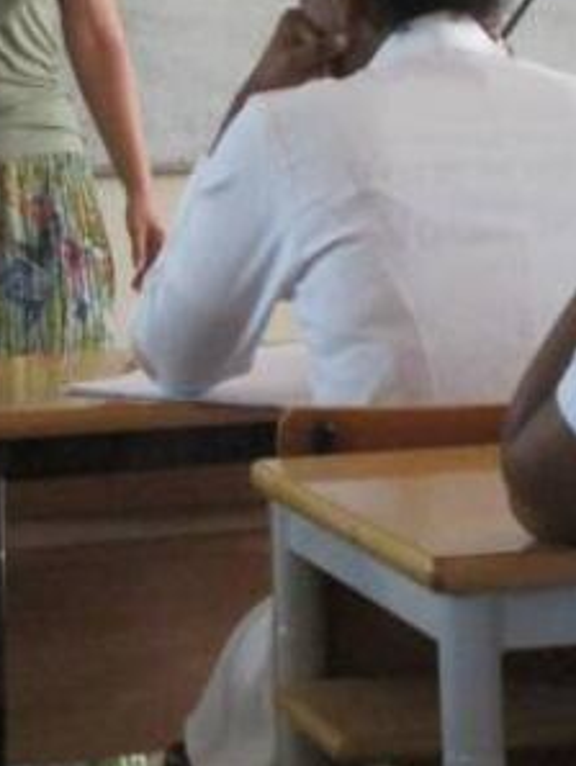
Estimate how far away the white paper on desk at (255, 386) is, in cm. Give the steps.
Opposite edges: (71, 385), (307, 385)
True size: about 23.0 cm
Apparent size = 307 - 71 = 236 px
Focal length: about 2420 px
Depth = focal length * true size / apparent size = 2420 * 23.0 / 236 = 235.8 cm
